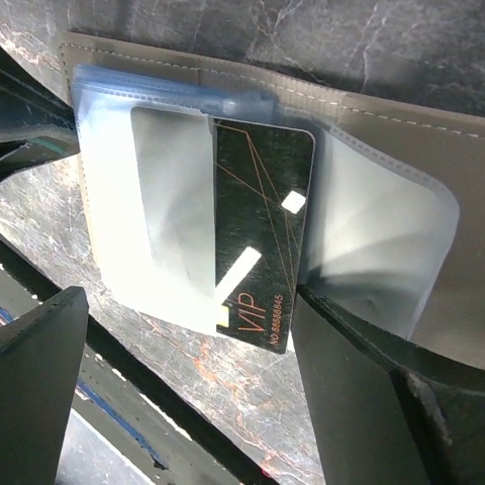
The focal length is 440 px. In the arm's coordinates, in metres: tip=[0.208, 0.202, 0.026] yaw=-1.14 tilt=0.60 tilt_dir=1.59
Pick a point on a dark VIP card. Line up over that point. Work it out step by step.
Dark VIP card: at (265, 154)
Going straight down, the gripper lands at: (202, 280)
Offset right in the picture ≈ 0.018 m
Offset up in the picture ≈ 0.052 m
Picture right, in the arm's axes = (cos(yaw), sin(yaw)) = (cos(-1.14), sin(-1.14)) = (0.418, -0.909)
Picture up, in the arm's axes = (-sin(yaw), cos(yaw)) = (0.909, 0.418)
Move = offset right · picture right + offset up · picture up = 0.018 · (0.418, -0.909) + 0.052 · (0.909, 0.418) = (0.055, 0.005) m
Target = tip + move = (0.208, 0.202) + (0.055, 0.005) = (0.263, 0.207) m
Length of the move = √(0.055² + 0.005²) = 0.055 m
Lined up already (within 0.02 m)? 0.055 ≥ 0.02, so no
